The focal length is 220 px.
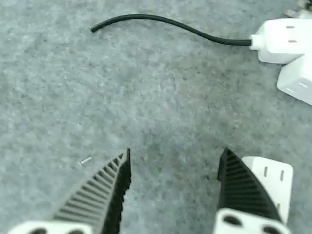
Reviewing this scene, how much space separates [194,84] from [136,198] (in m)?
0.096

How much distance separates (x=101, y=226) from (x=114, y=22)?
0.152 meters

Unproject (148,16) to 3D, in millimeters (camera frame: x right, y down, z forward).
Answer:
(-5, -80, 177)

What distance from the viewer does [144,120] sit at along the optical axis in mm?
168

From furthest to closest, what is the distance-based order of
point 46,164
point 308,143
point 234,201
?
1. point 308,143
2. point 46,164
3. point 234,201

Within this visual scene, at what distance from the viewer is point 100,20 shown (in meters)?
0.178

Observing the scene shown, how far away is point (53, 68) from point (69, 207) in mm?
120

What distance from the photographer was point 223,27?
7.37 inches

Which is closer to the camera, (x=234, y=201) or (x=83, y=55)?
(x=234, y=201)

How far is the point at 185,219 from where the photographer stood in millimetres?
160

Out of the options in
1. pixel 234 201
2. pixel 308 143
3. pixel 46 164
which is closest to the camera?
pixel 234 201

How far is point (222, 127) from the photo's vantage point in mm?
173

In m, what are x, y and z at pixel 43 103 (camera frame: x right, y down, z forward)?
(-0.083, -0.010, 0.164)

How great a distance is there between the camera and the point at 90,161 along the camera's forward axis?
0.526 feet

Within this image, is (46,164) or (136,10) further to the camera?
(136,10)

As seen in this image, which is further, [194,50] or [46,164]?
[194,50]

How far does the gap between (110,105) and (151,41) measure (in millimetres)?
62

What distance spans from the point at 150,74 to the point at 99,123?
0.180ft

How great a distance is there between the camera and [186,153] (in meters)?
0.168

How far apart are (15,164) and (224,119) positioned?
15.6 cm

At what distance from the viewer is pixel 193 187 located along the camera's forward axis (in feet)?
0.539

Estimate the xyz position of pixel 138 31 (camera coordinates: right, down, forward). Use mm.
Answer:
(-14, -68, 179)

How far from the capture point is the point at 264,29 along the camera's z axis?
0.173 meters
